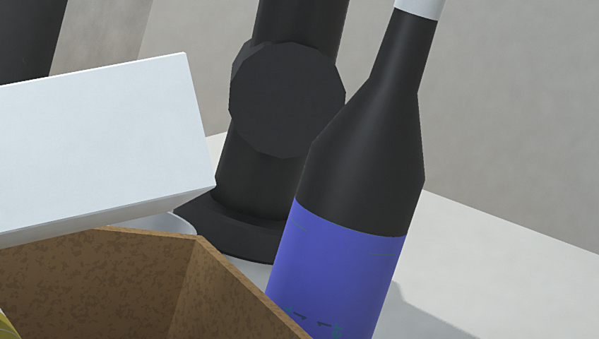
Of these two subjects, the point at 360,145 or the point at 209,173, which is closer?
the point at 209,173

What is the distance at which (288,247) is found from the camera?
0.726 m

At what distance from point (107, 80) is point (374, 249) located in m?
0.307

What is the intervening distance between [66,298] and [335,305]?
16.5cm

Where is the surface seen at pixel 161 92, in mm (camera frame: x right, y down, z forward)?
(-53, -30, 443)

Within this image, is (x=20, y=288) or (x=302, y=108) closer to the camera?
(x=20, y=288)

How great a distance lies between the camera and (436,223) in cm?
143.0

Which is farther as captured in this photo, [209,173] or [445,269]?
[445,269]

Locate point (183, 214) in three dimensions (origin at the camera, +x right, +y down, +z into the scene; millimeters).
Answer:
(-110, 42, 1087)

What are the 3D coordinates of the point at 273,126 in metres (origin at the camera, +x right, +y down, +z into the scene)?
(-0.024, -0.040, 1.047)

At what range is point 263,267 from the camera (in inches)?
41.96

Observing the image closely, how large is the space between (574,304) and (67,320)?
2.440 feet

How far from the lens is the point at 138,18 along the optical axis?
1.676 m

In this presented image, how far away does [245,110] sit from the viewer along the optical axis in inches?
41.04

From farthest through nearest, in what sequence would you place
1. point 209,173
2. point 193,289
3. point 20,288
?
point 193,289 > point 20,288 > point 209,173

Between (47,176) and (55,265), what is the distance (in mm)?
232

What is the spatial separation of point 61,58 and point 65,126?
1100 millimetres

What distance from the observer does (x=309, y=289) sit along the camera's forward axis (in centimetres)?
71.4

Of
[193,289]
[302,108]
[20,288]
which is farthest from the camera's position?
[302,108]

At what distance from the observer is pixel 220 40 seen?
3.340 metres

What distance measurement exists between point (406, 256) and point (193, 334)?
59.3cm

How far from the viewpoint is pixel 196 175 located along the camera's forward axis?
443 mm

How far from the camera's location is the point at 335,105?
104.5cm
